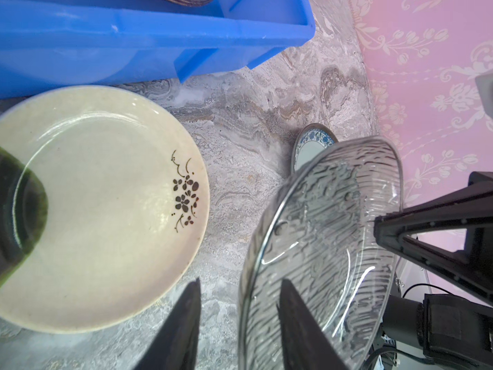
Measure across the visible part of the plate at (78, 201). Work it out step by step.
Physical size ≈ 14.3 cm
Edge pixels: (13, 107), (141, 310)
Size in pixels = √((141 − 13)² + (310 − 107)²) = 240 px
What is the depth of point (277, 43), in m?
0.186
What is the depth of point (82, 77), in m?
0.151
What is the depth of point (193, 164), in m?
0.210
